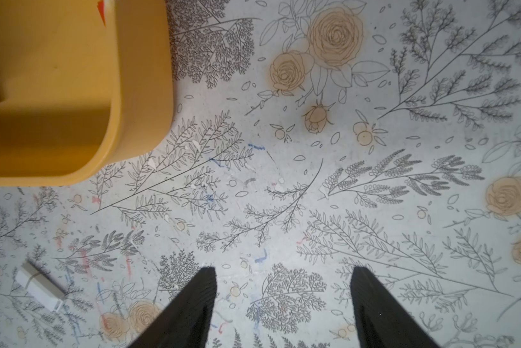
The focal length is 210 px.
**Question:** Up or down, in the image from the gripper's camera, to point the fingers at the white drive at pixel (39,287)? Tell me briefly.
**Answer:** Down, in the camera frame.

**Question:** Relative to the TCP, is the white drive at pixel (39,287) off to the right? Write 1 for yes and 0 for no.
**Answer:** 0

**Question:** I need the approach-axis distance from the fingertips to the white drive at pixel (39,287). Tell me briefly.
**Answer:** 7.2cm more.

